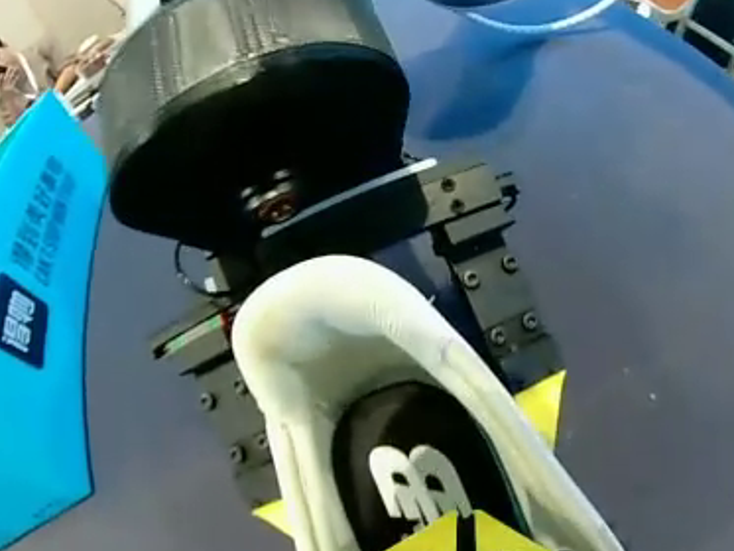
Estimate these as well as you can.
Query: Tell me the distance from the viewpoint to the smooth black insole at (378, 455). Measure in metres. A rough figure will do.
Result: 0.13
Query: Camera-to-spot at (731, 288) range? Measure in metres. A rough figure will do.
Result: 0.17
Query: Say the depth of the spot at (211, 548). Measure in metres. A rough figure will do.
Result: 0.17
